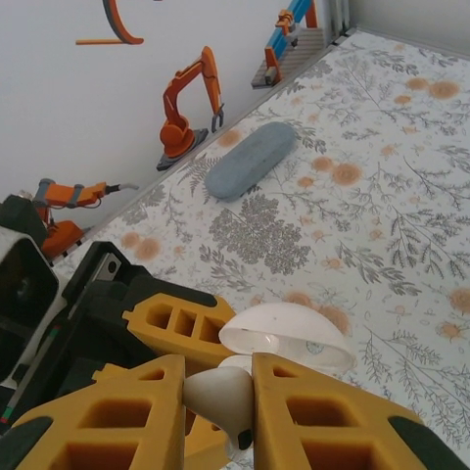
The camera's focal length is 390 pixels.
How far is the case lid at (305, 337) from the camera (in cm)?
13.5
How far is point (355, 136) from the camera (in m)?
0.57
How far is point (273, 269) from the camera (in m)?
0.49
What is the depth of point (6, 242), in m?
0.12
